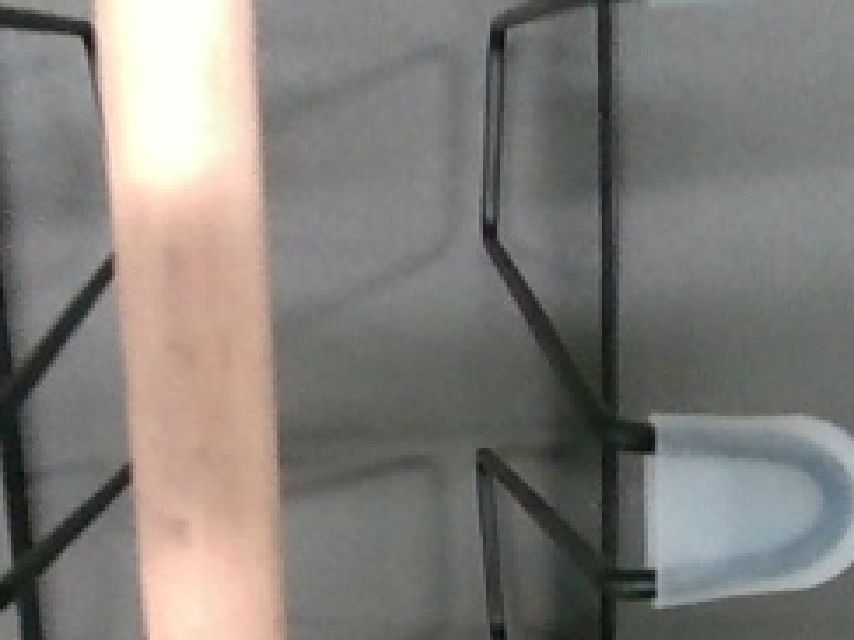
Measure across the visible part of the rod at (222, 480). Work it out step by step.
Actual span ≈ 1.3 cm
Opposite edges: (136, 485), (279, 477)
Apparent span = √((279 - 136)² + (485 - 477)²) = 143 px
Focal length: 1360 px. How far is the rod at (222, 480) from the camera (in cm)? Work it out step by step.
Distance from the camera = focal length × actual span / apparent span = 1360 × 1.3 / 143 = 12.4 cm
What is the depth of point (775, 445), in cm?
14.4
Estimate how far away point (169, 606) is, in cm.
12.5
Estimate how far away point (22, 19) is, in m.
0.279
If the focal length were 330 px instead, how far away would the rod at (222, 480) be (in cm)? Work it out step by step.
Distance from the camera = focal length × actual span / apparent span = 330 × 1.3 / 143 = 3.0 cm
